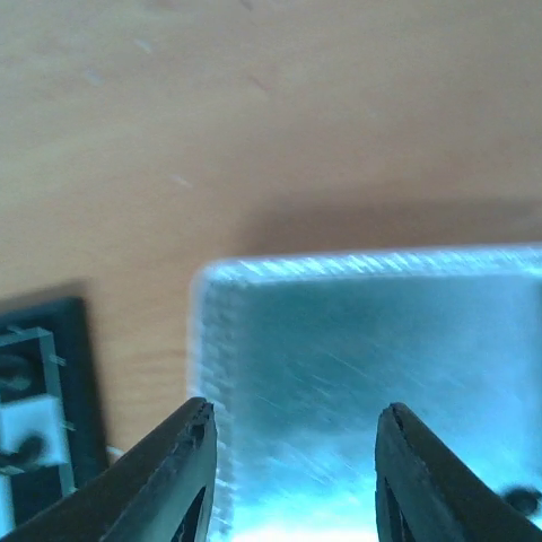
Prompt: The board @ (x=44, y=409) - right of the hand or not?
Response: no

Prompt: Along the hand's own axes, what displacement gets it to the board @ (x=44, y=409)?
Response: left: 4.9 in, down: 3.4 in and forward: 3.4 in

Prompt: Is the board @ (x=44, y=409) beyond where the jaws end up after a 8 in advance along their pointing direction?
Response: no

